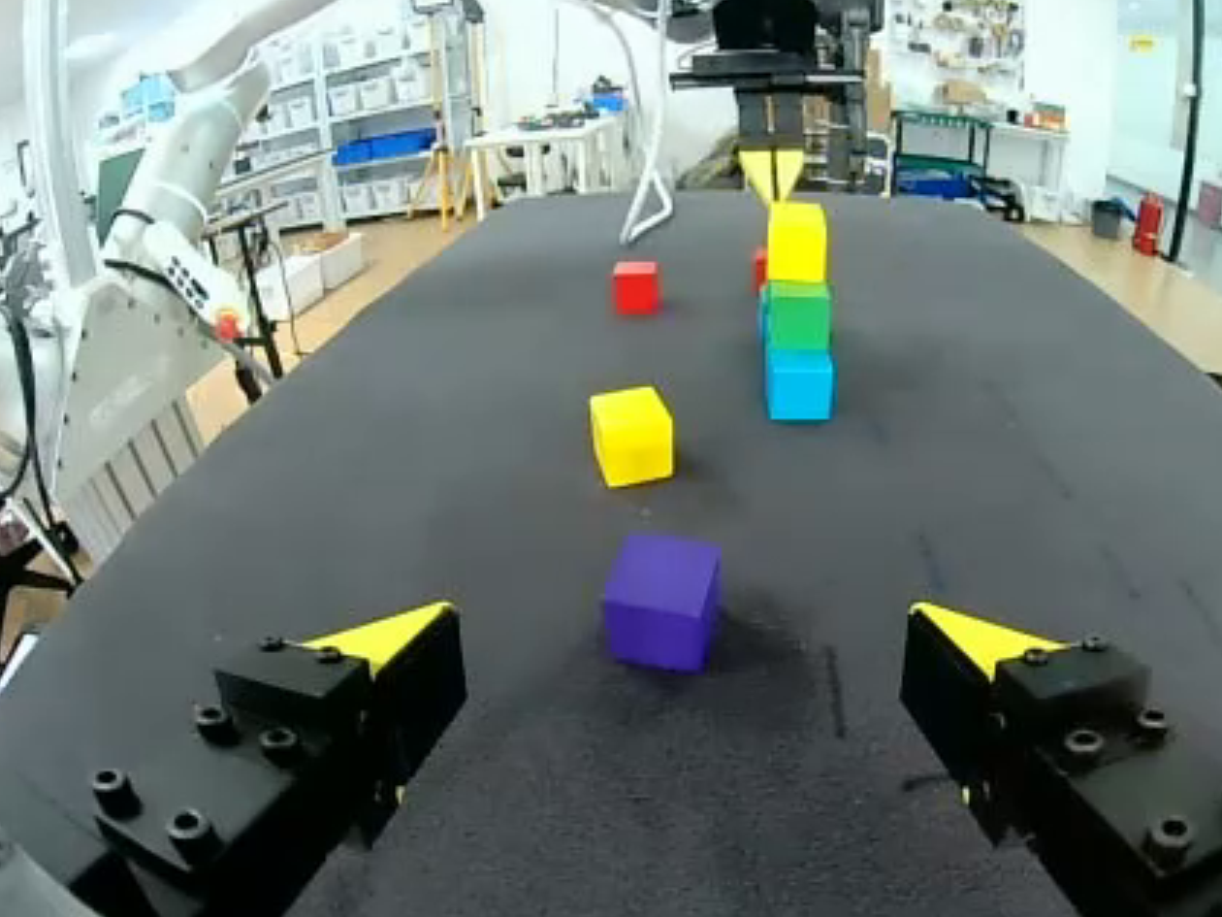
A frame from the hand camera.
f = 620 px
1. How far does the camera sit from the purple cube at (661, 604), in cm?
Roughly 16.7 centimeters
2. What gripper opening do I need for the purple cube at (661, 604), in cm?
Roughly 3.2 centimeters
